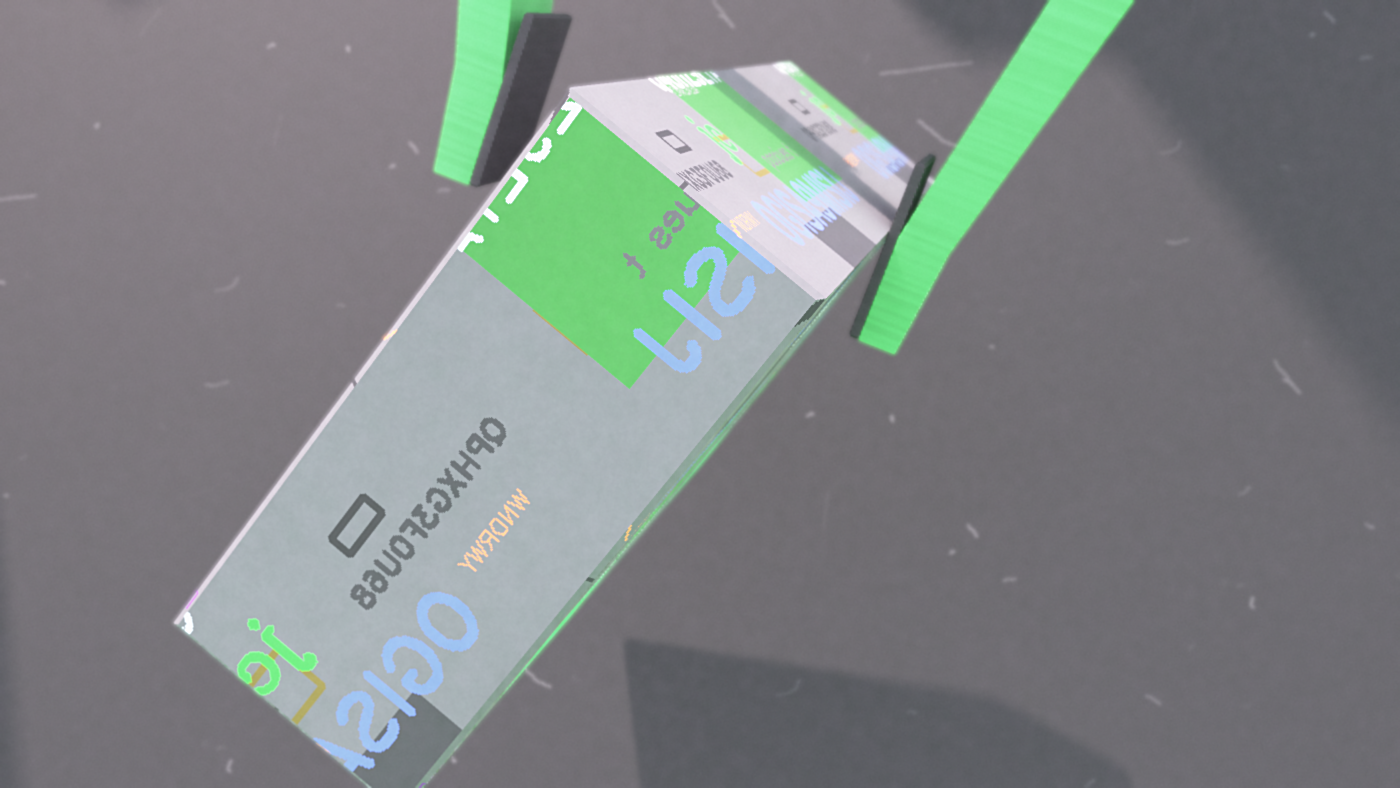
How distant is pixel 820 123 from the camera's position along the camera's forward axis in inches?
13.03

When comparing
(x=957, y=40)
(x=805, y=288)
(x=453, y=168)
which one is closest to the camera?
(x=805, y=288)

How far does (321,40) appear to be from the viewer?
464 millimetres

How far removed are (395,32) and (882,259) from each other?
22.2 centimetres

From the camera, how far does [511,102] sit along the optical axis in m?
0.293

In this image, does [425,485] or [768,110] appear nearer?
[425,485]

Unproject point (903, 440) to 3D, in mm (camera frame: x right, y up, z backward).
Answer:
(49, -11, -433)

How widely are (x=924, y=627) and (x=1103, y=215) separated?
4.49 inches

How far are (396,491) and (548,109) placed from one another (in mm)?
247

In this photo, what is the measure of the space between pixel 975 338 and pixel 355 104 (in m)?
0.166

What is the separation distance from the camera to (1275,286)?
0.445 metres

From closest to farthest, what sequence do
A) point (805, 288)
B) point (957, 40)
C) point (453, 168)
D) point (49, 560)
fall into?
1. point (805, 288)
2. point (453, 168)
3. point (49, 560)
4. point (957, 40)

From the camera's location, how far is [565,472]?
22.1 centimetres

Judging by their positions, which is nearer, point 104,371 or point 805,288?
point 805,288

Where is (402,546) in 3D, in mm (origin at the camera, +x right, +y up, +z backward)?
(-37, -19, -228)

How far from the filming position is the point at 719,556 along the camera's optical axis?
0.424 metres

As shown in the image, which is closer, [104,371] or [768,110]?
[768,110]

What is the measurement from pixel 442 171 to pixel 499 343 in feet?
0.271

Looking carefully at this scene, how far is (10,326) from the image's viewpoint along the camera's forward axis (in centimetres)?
44.0

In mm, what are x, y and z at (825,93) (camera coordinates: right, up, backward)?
(26, 62, -373)

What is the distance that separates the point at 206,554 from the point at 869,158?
0.619 ft

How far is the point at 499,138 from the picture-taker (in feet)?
0.967

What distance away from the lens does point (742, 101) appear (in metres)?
0.291
